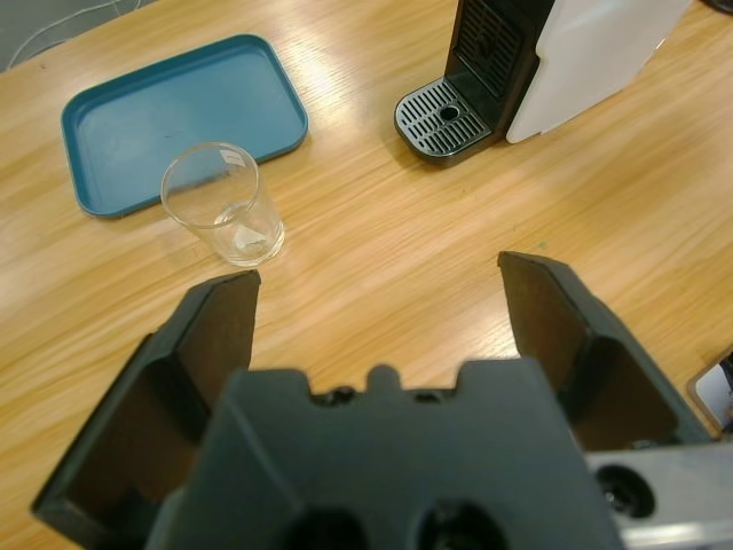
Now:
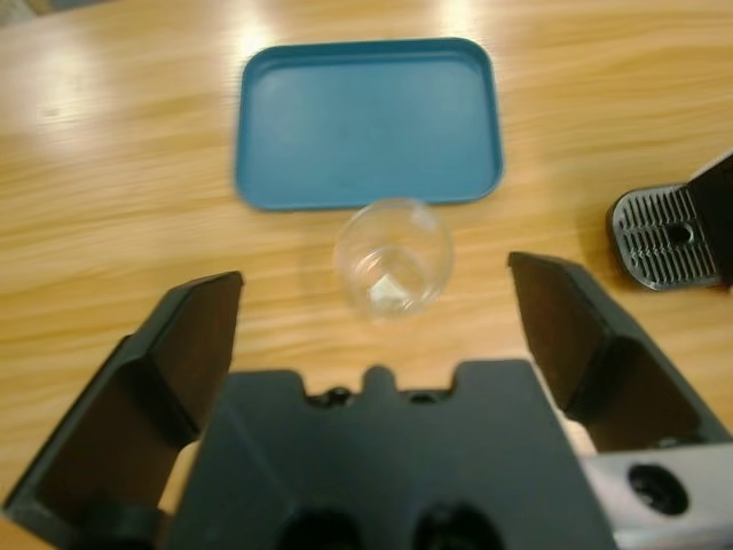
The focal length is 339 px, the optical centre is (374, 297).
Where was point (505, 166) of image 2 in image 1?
[309, 114]
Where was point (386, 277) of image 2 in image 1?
[241, 228]
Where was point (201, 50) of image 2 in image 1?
[24, 117]
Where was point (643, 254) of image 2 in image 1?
[426, 136]
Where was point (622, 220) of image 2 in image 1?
[403, 119]
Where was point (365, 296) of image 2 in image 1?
[231, 249]
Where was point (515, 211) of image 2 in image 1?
[331, 145]
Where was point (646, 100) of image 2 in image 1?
[401, 34]
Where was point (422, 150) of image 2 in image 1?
[239, 126]
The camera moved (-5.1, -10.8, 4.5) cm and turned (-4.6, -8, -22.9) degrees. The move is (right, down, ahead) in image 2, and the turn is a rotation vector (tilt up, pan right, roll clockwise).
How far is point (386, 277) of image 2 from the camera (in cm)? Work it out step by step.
Same point in image 1: (241, 228)
Lens distortion: small
Corrected for the turn = (241, 228) rotated by (4.6, 8, 22.9) degrees = (331, 166)
Parallax in y = 166 - 277 = -111 px
Pixels from centre = 166 - 297 = -131 px
Depth = (focal length * move down - pixels from centre * move ahead) / parallax = (339 * (-10.8) - (-131) * 4.5) / (-111) = (-3661.2 - (-589.5)) / (-111) = -3071.7 / (-111) = 27.7 cm
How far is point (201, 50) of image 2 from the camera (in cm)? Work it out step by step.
Same point in image 1: (24, 117)
Lens distortion: too large to triangulate
Depth by eye: about 34.0 cm
